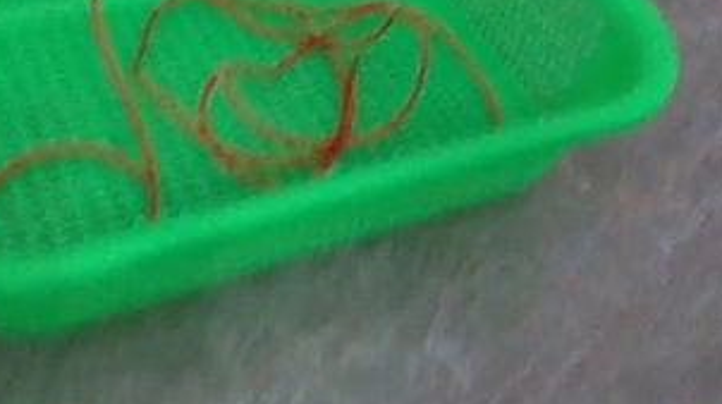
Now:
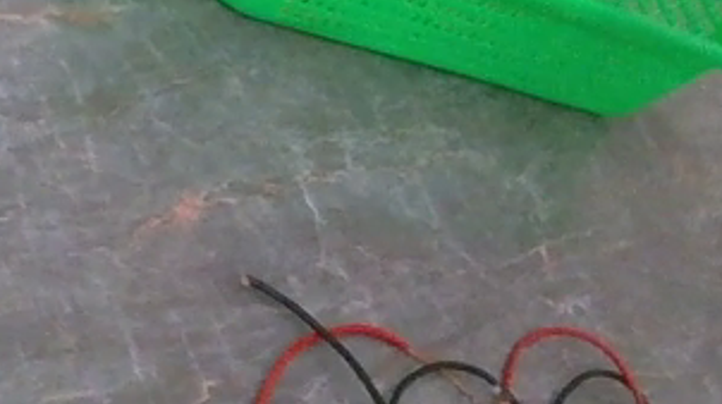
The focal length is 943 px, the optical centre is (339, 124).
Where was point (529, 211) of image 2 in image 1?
[447, 386]
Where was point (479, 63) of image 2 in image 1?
[330, 238]
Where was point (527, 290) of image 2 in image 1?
out of view
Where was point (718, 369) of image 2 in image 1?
out of view
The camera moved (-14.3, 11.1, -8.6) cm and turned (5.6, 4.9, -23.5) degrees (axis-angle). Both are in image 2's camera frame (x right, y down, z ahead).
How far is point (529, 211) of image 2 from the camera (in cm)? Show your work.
Same point in image 1: (447, 386)
Lens distortion: small
With the camera's turn undone = (447, 386) rotated by (-5.6, -4.9, 23.5) degrees = (234, 491)
Shift in x = 234 - 529 = -295 px
Pixels from centre = 234 - 339 = -105 px
Depth = (focal length · move right - pixels from centre · move ahead) / shift = (943 · (-14.3) - (-105) · (-8.6)) / (-295) = (-13484.9 - 903) / (-295) = -14387.9 / (-295) = 48.8 cm
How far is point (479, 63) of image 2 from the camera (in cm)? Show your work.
Same point in image 1: (330, 238)
Lens distortion: small
With the camera's turn undone = (330, 238) rotated by (-5.6, -4.9, 23.5) degrees = (186, 301)
Shift in x = 186 - 479 = -293 px
Pixels from centre = 186 - 339 = -153 px
Depth = (focal length · move right - pixels from centre · move ahead) / shift = (943 · (-14.3) - (-153) · (-8.6)) / (-293) = (-13484.9 - 1315.8) / (-293) = -14800.7 / (-293) = 50.5 cm
